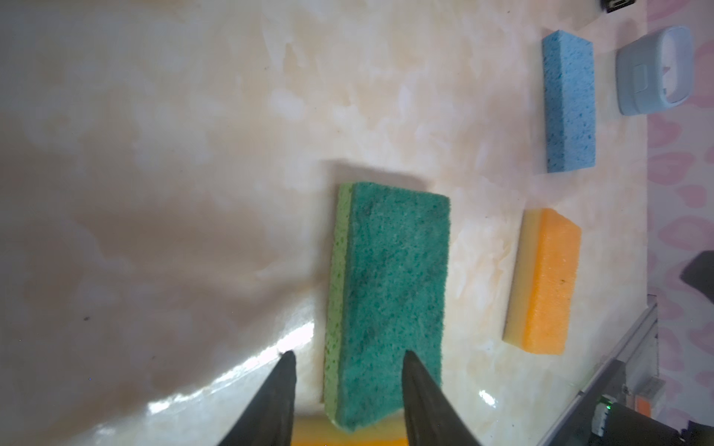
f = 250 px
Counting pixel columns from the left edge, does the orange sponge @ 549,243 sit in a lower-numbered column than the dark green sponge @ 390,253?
no
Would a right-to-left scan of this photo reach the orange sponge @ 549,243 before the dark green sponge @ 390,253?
yes
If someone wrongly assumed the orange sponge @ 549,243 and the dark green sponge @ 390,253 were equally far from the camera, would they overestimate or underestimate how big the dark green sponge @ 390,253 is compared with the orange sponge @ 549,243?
overestimate
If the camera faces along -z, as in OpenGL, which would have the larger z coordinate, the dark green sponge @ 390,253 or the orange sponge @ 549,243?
the dark green sponge
